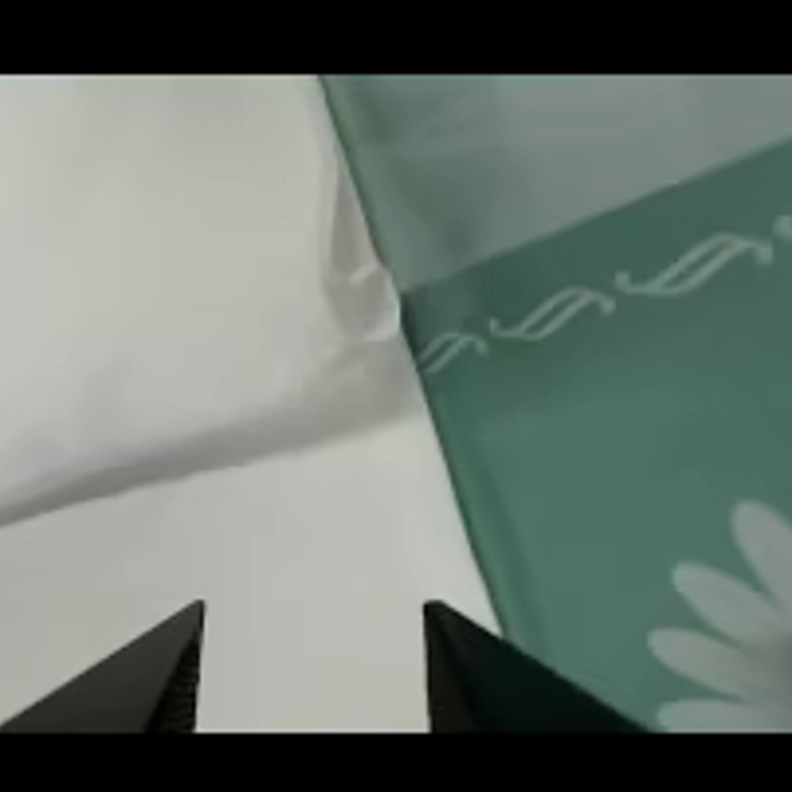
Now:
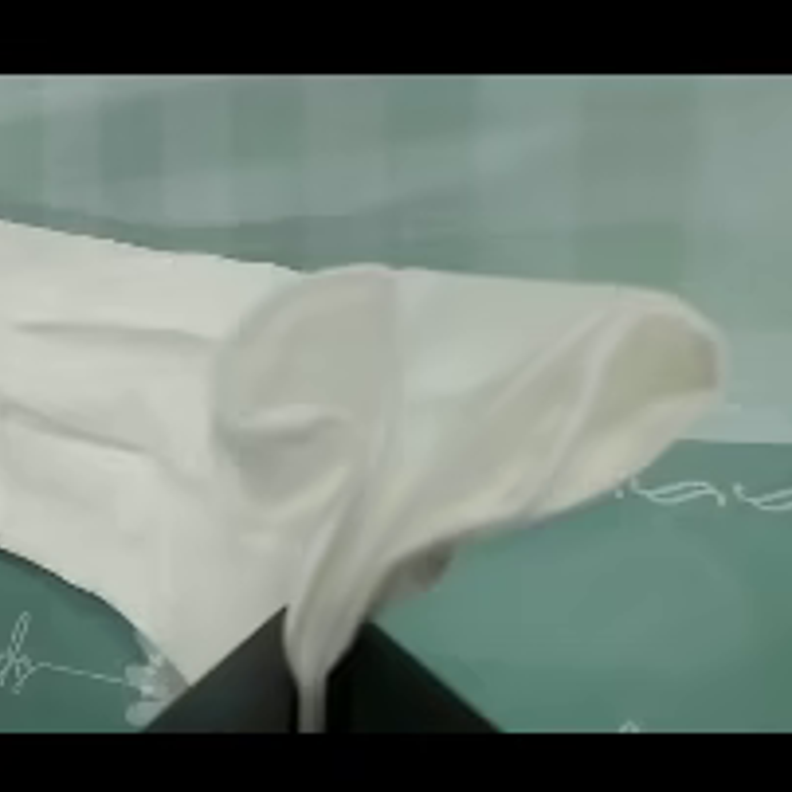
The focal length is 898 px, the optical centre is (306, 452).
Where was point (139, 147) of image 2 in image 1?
out of view
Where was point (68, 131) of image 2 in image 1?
out of view
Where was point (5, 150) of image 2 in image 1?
out of view
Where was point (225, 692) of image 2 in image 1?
on the gripper
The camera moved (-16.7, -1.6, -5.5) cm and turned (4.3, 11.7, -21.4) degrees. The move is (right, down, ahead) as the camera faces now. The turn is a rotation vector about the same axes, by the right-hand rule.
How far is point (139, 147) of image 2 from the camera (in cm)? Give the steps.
Match in image 1: out of view, so can't triangulate
Depth by eye ≈ 43.6 cm
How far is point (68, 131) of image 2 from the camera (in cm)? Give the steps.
Match in image 1: out of view, so can't triangulate
Depth by eye ≈ 45.7 cm
